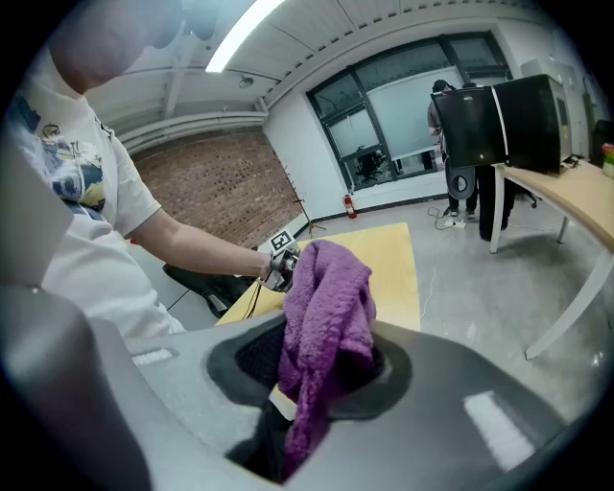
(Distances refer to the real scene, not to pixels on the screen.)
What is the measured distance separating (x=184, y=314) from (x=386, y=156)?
325.2 cm

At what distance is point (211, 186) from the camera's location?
1.702 metres

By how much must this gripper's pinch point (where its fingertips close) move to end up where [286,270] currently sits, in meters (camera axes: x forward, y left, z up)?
(0.244, 0.056, -0.014)

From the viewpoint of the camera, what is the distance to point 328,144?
2260 millimetres

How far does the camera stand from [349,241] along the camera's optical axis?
55.0cm

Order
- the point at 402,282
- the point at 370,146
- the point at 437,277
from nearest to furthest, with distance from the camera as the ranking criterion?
the point at 402,282 → the point at 437,277 → the point at 370,146

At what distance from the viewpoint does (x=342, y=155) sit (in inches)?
93.05

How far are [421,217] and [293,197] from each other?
2324mm

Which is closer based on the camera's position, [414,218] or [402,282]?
[402,282]

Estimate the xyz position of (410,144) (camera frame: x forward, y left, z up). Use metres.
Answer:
(1.756, -1.518, 1.542)

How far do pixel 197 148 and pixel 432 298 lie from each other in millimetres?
3068

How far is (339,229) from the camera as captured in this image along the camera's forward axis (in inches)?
93.32

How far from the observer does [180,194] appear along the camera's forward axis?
139.5 centimetres

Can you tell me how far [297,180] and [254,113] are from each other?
1.437 meters

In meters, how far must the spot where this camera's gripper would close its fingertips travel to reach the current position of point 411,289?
0.269

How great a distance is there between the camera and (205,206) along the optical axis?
1.648 metres

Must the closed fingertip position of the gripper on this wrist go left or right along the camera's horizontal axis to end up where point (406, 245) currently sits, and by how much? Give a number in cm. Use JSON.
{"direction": "right", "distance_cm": 27.4}

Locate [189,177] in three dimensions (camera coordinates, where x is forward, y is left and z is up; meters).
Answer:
(1.468, 1.589, 0.851)

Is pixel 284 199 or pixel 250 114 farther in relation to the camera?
pixel 284 199

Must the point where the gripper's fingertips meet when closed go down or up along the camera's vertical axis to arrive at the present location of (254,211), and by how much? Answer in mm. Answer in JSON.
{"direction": "up", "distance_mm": 569}

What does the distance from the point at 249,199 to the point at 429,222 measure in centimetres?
252.3

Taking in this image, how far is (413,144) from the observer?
1730 mm

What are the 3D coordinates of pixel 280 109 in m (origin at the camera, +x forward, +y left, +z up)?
(2.055, 0.569, 2.412)

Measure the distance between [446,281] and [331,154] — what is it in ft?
7.989

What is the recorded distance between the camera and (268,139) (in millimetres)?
2492

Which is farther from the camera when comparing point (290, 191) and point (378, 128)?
point (290, 191)

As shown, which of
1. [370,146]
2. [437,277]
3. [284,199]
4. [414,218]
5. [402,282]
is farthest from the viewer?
[284,199]
